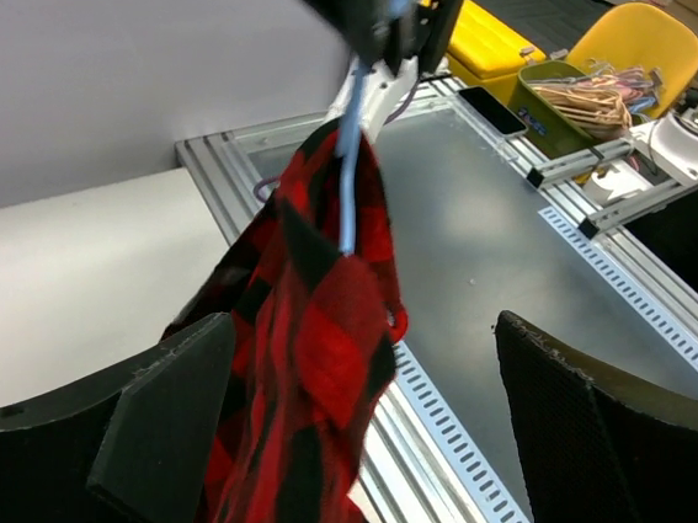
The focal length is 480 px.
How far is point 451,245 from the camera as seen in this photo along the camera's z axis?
694 millimetres

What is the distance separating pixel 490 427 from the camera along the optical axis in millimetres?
527

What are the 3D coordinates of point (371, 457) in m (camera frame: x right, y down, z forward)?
(0.023, 0.199, 0.487)

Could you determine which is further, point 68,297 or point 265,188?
point 265,188

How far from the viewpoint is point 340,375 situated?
141mm

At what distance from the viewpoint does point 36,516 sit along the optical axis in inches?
2.59

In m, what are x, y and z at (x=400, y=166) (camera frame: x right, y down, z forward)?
(0.085, -0.155, 0.787)

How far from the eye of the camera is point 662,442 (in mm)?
64

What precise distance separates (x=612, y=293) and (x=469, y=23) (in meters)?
1.944

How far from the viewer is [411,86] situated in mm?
514

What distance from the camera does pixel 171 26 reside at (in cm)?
60.3

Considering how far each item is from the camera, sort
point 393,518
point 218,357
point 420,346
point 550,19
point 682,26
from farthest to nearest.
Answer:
point 550,19, point 682,26, point 420,346, point 393,518, point 218,357

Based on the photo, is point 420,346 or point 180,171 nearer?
point 420,346

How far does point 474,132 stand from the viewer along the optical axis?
0.888 meters

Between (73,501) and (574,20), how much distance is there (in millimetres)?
4625

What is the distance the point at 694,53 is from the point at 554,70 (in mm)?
414

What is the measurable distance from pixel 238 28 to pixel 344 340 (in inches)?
24.78

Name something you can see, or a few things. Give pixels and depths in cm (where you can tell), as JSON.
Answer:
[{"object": "hanger wire", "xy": [347, 195]}, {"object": "shirt", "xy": [313, 336], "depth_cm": 14.5}]
